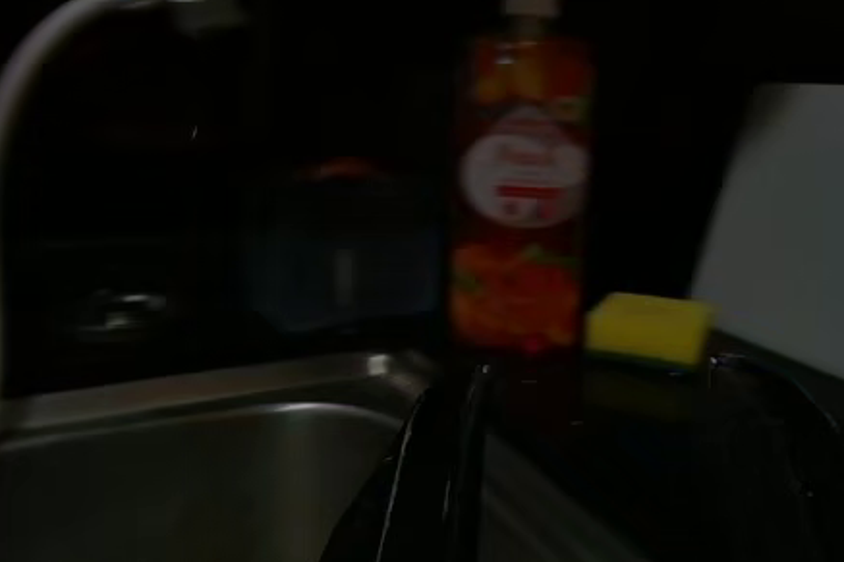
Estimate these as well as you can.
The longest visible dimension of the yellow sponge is 8cm.
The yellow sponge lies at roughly 50cm from the camera.
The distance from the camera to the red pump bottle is 49cm.
